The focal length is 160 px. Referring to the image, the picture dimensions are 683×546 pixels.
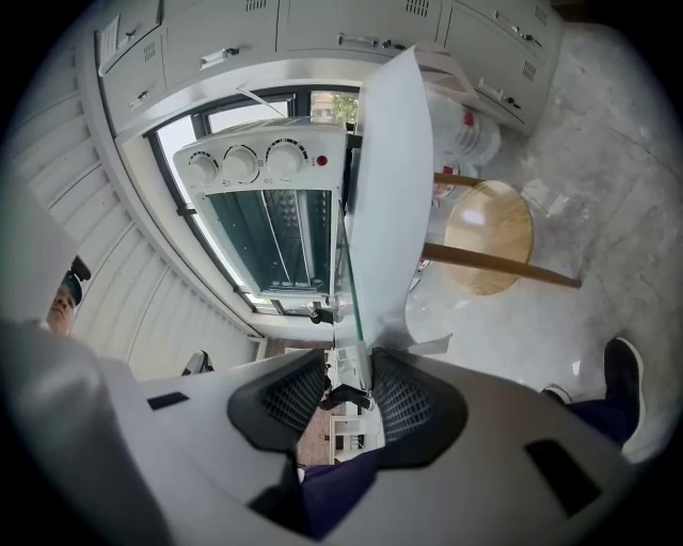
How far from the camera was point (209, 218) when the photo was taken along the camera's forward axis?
0.751ft

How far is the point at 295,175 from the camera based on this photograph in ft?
0.61

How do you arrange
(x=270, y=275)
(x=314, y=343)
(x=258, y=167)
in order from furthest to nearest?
(x=314, y=343) > (x=270, y=275) > (x=258, y=167)

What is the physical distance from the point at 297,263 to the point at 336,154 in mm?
394

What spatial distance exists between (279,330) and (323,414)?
2.35m

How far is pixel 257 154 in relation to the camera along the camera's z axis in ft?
0.52

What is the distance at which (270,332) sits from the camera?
144.67 inches

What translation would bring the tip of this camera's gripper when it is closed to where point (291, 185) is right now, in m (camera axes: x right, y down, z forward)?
(-0.065, -0.171, 0.091)

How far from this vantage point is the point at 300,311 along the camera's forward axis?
3429 millimetres

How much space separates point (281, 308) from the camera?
3339mm

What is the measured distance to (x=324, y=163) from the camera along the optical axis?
0.18 meters

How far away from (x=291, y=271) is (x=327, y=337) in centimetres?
373.3

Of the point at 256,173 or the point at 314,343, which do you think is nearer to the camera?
the point at 256,173

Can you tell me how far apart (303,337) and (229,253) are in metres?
4.09

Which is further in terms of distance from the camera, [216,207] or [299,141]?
[216,207]

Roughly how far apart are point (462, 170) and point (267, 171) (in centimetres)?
95.2

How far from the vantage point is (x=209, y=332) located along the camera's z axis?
2324 mm

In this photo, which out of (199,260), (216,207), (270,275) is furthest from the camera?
(199,260)

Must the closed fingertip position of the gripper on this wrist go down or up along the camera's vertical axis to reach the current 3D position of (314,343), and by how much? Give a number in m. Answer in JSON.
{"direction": "down", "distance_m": 1.868}

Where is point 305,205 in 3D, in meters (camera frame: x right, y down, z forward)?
(-0.071, -0.122, 0.277)

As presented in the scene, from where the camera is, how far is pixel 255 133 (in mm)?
140

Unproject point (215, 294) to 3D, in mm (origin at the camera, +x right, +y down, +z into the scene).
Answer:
(-2170, 387, 2253)

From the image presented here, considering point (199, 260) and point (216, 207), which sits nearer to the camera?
point (216, 207)

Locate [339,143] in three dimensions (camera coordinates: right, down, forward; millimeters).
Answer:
(-6, -148, 157)

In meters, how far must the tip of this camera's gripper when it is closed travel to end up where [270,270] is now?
0.46

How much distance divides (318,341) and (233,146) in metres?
4.45
